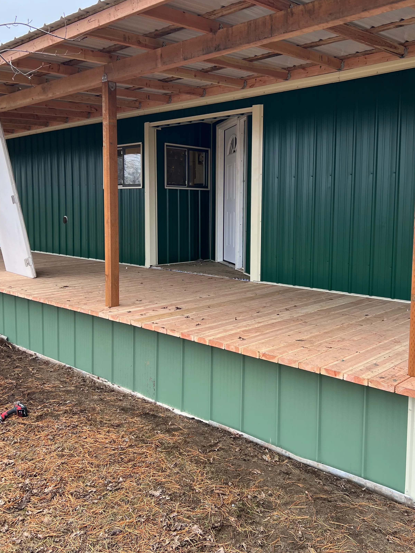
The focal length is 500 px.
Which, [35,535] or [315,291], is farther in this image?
[315,291]

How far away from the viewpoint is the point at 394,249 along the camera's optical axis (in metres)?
4.63

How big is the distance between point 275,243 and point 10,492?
3654 mm

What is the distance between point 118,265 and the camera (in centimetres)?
486

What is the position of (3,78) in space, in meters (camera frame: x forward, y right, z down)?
(4.87, -2.03, -1.97)

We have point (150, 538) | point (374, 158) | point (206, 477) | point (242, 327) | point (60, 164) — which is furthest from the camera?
point (60, 164)

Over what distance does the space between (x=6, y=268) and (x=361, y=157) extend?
15.6 ft

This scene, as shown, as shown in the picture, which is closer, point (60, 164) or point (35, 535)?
point (35, 535)

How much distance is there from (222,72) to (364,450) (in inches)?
151

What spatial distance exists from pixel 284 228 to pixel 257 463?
2917mm

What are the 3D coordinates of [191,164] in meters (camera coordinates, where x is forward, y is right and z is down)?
(7.38, -0.23, -1.67)

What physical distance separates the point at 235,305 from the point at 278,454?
1.54 m

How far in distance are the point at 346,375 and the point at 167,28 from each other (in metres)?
2.73

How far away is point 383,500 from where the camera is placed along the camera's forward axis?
2.76m

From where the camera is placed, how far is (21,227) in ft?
19.7

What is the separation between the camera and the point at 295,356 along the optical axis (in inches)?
118

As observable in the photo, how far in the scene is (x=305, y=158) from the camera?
5.19m

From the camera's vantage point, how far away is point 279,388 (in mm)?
3238

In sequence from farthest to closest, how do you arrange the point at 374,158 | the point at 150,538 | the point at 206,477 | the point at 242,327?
the point at 374,158 → the point at 242,327 → the point at 206,477 → the point at 150,538

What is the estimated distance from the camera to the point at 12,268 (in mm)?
6588

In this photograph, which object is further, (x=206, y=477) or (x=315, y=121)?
(x=315, y=121)

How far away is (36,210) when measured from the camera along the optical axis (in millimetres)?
9314

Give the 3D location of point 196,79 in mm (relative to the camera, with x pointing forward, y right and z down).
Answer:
(4911, -110, -1975)
